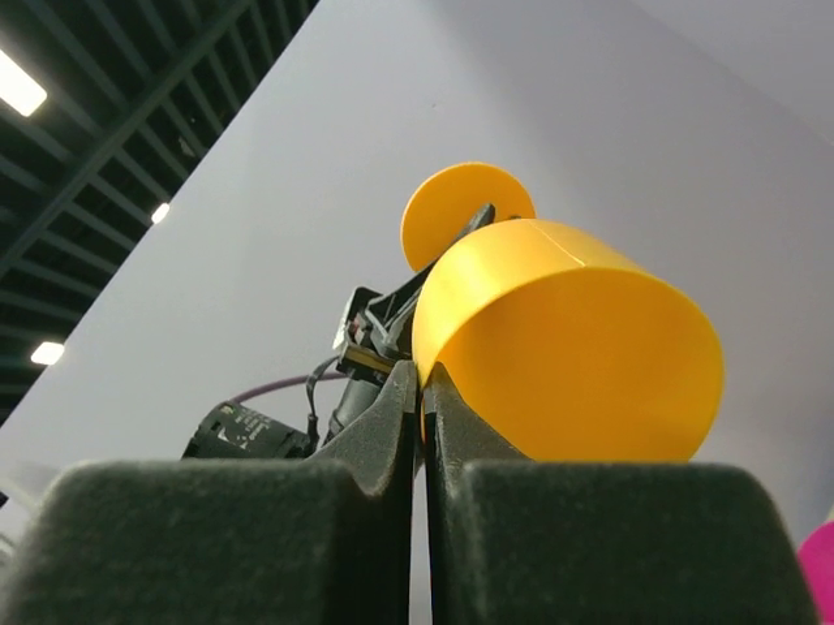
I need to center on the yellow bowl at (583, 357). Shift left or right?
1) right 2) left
1
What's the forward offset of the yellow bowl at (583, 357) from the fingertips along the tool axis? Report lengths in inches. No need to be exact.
1 inch
